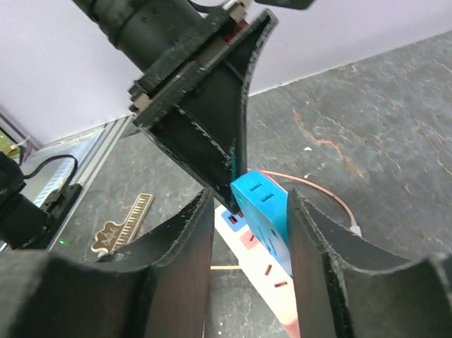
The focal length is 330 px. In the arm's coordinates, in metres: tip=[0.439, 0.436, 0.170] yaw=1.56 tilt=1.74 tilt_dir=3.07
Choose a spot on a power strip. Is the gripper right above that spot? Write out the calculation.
Power strip: at (267, 276)
Spot straight below the gripper: (266, 223)
Gap right in the image ≈ -0.016 m
Gap up in the image ≈ 0.002 m
Image right, in the arm's axes = (cos(yaw), sin(yaw)) = (cos(1.56), sin(1.56)) = (0.011, 1.000)
Image up, in the arm's axes = (-sin(yaw), cos(yaw)) = (-1.000, 0.011)
Move = gap right × image right + gap up × image up = -0.016 × (0.011, 1.000) + 0.002 × (-1.000, 0.011) = (-0.002, -0.016) m
Goal = tip + move = (0.439, 0.436) + (-0.002, -0.016) = (0.437, 0.420) m
Length of the move = √((-0.002)² + (-0.016)²) = 0.016 m
Lined up (within 0.02 m)? 0.016 < 0.02, so yes
